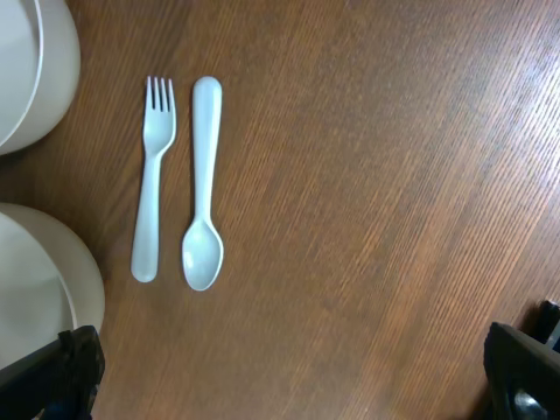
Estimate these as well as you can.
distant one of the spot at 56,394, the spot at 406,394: the spot at 406,394
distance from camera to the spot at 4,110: 30.5cm
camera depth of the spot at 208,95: 27.6cm
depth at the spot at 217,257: 29.6cm
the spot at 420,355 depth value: 29.4cm
